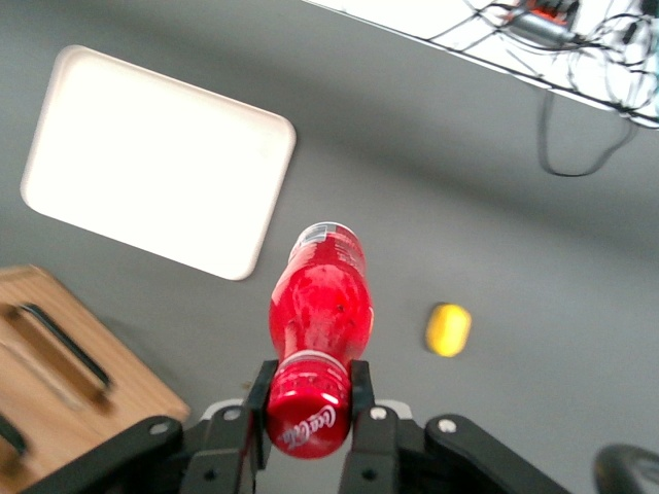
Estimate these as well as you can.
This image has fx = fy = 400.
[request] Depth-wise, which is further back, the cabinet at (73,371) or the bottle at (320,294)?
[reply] The cabinet is further away.
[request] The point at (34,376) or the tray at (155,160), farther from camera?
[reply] The tray at (155,160), I'd say.
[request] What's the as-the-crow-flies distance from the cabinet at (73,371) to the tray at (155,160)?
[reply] Around 32.4 cm, point to point.
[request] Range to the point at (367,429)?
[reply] Estimated at 10.1 cm.
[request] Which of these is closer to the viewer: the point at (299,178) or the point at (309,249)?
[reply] It's the point at (309,249).
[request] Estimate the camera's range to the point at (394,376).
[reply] The depth is 64.2 cm.
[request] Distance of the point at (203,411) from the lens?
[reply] Roughly 65.4 cm from the viewpoint.
